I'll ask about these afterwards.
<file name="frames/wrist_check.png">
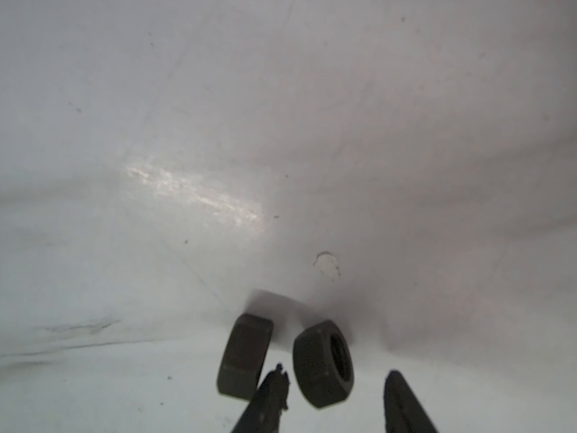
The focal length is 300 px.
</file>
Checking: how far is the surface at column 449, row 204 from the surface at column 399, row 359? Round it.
6 cm.

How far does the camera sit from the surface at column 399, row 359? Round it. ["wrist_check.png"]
10 cm.

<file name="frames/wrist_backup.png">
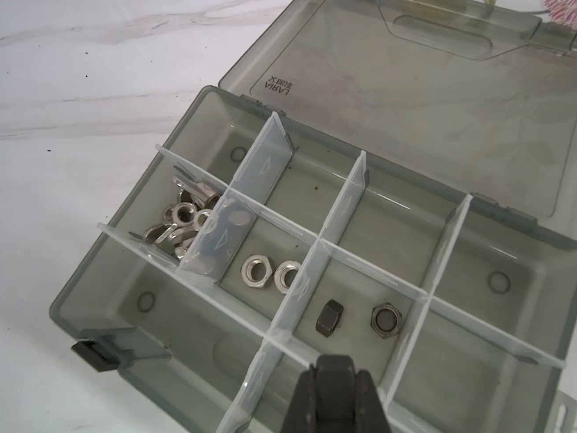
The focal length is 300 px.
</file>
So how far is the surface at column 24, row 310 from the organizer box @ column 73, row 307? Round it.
10 cm.

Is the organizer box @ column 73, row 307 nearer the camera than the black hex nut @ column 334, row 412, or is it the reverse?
The black hex nut.

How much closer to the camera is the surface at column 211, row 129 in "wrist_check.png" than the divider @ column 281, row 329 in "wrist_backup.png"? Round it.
11 cm.

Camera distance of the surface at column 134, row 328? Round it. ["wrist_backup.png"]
26 cm.

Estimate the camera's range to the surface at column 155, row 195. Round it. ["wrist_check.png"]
9 cm.

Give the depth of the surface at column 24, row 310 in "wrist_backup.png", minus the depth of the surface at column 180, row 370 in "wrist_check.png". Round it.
18 cm.

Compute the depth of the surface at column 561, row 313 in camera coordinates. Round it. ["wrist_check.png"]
9 cm.

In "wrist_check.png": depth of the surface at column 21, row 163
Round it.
10 cm.

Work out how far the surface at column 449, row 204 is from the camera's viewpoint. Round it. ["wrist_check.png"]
8 cm.

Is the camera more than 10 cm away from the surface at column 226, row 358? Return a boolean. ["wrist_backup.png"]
True

